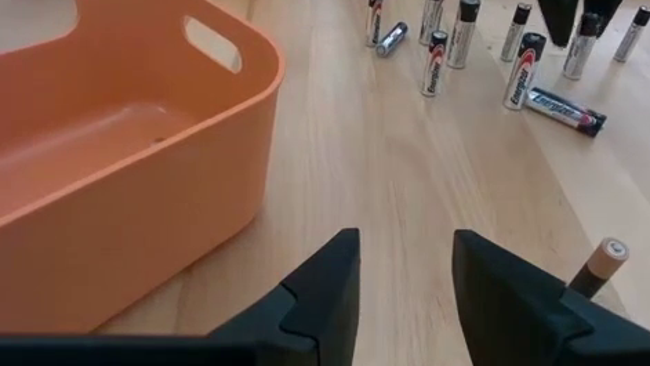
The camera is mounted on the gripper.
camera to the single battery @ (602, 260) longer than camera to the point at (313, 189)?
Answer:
No.
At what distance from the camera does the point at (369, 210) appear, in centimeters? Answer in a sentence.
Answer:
Along the camera's viewing axis, the point at (369, 210) is 22 cm out.
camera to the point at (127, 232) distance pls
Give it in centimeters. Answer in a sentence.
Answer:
The point at (127, 232) is at a depth of 15 cm.
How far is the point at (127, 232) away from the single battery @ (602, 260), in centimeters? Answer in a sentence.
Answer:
Measured in 3D, the distance from the point at (127, 232) to the single battery @ (602, 260) is 17 cm.
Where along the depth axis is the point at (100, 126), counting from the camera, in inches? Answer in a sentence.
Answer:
Relative to the camera, the point at (100, 126) sits at a depth of 10 in.
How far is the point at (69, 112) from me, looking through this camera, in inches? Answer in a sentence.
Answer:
Seen from the camera, the point at (69, 112) lies at a depth of 10 in.
